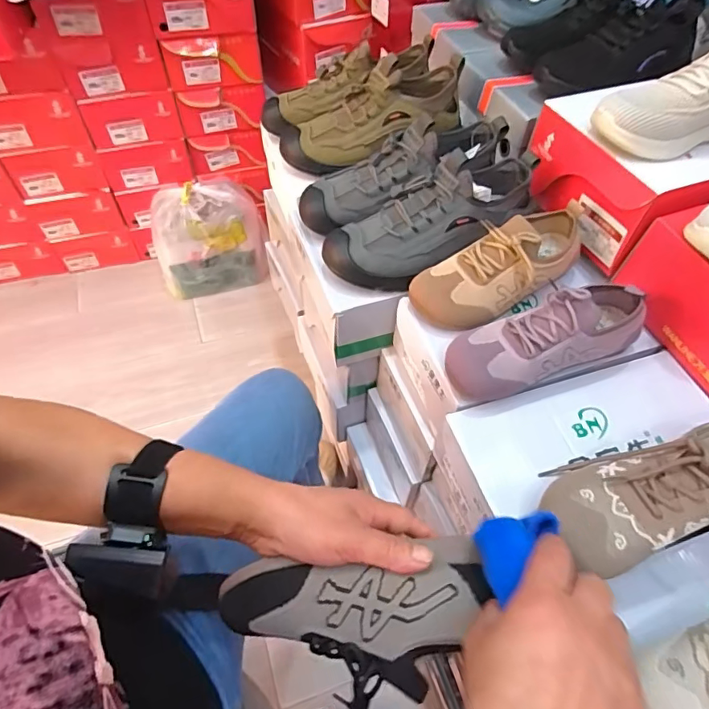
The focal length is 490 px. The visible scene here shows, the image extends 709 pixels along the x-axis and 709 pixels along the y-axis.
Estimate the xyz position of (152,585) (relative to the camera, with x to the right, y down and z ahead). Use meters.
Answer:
(-0.132, 0.151, 0.319)

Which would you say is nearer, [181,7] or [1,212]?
[181,7]

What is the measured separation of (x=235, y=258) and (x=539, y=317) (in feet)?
3.155

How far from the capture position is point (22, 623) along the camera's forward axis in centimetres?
19.5

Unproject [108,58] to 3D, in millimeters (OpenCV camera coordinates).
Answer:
(-516, -622, 1027)

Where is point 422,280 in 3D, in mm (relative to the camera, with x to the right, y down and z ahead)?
(78, -85, 562)

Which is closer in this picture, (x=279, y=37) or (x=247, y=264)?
(x=279, y=37)

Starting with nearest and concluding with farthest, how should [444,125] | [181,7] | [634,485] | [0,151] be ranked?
[634,485], [444,125], [181,7], [0,151]

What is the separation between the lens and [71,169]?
1.180 m

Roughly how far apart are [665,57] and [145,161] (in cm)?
109.1

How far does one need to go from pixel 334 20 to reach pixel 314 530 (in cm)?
114.2

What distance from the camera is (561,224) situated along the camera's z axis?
0.614 metres

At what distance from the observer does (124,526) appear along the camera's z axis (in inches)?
12.98

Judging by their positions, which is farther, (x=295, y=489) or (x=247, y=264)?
(x=247, y=264)

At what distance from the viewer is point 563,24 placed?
678mm

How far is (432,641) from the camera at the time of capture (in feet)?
1.037

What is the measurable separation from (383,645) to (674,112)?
1.847 feet

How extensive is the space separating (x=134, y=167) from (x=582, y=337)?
3.802 feet

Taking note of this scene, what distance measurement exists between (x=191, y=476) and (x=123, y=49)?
1.067 m

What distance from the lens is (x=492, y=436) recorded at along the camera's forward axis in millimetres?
492

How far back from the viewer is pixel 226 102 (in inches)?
45.62

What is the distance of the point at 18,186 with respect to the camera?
117.8 centimetres

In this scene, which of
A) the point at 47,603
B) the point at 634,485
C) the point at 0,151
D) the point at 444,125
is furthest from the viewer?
the point at 0,151
